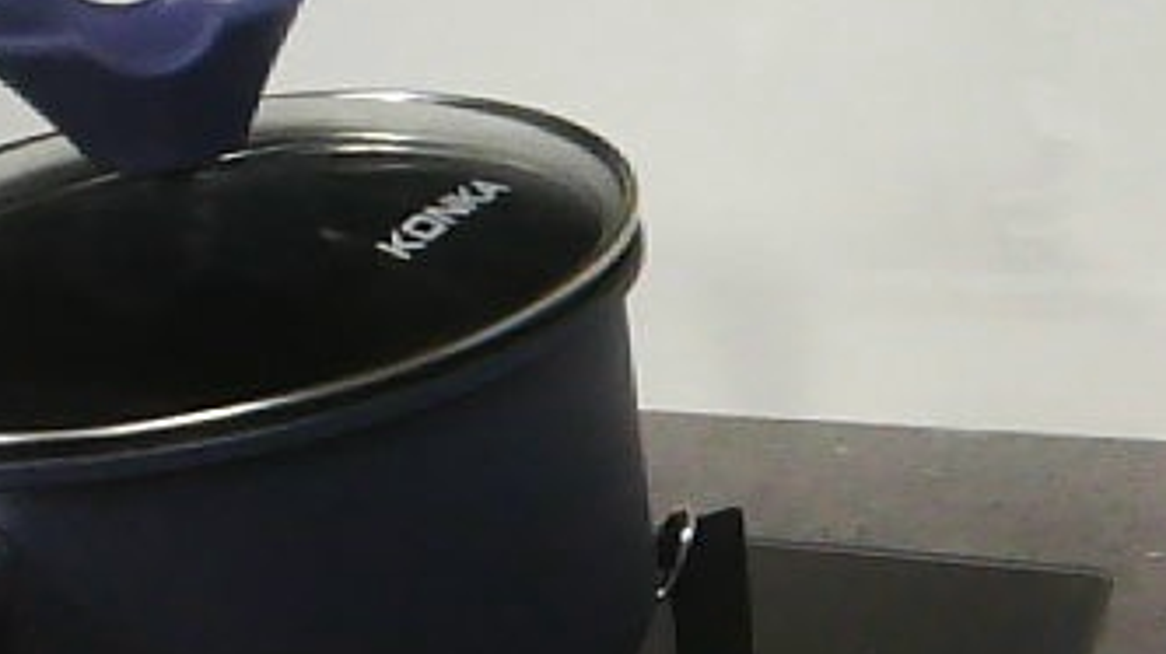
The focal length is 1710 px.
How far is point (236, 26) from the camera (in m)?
0.298
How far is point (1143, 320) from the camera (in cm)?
56.6
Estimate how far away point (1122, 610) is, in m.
0.479
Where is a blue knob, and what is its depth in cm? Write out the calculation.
Pixel: (152, 85)
Endpoints: (128, 6), (151, 172)
Span in the image = sqrt((151 - 128)^2 + (172 - 6)^2) = 168 px
Physical span: about 2.9 cm
Distance from the camera = focal length * physical span / span in the image = 1710 * 2.9 / 168 = 29.5 cm
